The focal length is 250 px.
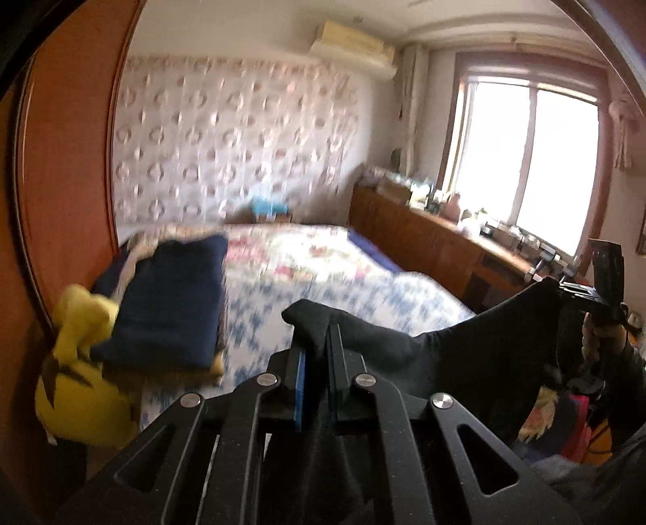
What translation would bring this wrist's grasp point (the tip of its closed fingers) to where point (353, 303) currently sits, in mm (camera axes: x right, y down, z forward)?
(72, 29, 362)

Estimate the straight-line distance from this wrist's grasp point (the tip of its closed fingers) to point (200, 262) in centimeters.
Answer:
29.8

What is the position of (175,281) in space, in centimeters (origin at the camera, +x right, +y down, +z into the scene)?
(-20.9, 1.4, 32.8)

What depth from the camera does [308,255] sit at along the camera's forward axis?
4.131 feet

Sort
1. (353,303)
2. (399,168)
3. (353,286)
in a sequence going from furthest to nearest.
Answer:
1. (399,168)
2. (353,286)
3. (353,303)

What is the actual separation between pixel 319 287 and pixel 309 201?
182.3 cm

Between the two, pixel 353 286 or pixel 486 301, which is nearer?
pixel 353 286

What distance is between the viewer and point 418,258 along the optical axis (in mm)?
1752

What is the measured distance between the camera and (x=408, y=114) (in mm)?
1867

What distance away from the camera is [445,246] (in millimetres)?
1541

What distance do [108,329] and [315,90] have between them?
2179 mm

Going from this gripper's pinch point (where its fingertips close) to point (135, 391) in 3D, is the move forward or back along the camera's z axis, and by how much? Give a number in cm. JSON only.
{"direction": "forward", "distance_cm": 9.9}

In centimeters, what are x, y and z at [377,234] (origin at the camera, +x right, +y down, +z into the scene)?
(53.0, -32.3, 212.5)

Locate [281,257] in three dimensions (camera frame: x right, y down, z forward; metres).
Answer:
(-0.170, -0.067, 1.185)

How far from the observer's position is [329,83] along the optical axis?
172.4 cm

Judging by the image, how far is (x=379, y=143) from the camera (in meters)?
2.22

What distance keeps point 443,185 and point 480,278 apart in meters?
0.98

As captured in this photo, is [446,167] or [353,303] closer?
[353,303]

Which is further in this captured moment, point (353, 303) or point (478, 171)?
point (478, 171)

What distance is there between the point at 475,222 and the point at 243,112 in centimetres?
193.2

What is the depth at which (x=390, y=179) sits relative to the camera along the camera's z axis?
194.7 centimetres

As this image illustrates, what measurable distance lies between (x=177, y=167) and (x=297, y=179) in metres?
1.03

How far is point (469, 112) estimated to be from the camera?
1.55 meters

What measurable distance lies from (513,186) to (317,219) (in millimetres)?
1778

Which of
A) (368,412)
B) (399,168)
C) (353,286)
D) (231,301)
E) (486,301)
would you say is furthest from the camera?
(399,168)

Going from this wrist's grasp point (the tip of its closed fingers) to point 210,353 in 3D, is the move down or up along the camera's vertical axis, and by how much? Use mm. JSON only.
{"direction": "down", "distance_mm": 57}

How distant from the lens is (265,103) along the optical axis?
1637 millimetres
